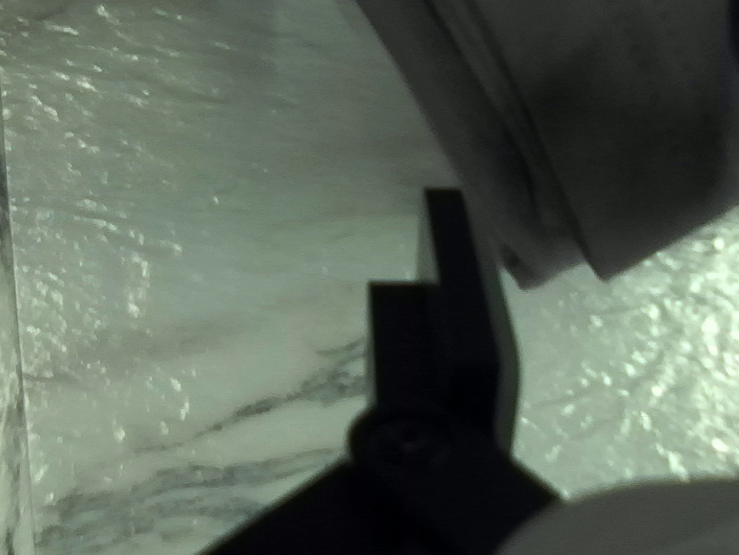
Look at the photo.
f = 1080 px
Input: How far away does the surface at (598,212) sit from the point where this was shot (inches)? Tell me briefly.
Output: The surface at (598,212) appears at a camera distance of 7.0in.
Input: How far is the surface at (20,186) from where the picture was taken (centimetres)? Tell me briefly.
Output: Measured from the camera, the surface at (20,186) is 20.2cm away.
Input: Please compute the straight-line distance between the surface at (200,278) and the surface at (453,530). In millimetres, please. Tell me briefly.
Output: Going straight from the surface at (200,278) to the surface at (453,530) covers 122mm.
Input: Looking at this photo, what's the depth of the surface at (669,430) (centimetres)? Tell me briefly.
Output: Relative to the camera, the surface at (669,430) sits at a depth of 21.7cm.
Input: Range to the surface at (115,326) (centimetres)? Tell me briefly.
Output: The surface at (115,326) is at a depth of 20.9cm.
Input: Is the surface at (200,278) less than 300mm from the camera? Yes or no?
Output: Yes
